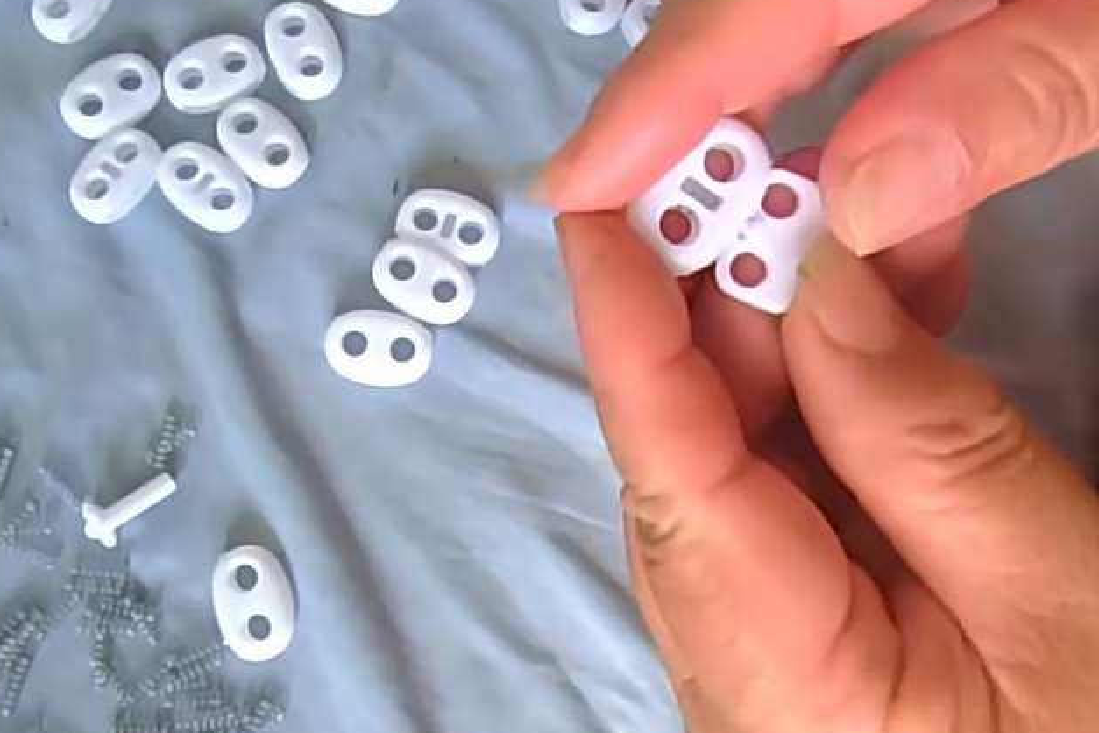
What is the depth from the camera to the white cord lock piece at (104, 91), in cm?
22.6
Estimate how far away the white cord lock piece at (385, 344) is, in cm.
21.8
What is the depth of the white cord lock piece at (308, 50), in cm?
22.9
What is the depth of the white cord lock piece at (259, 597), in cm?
20.7
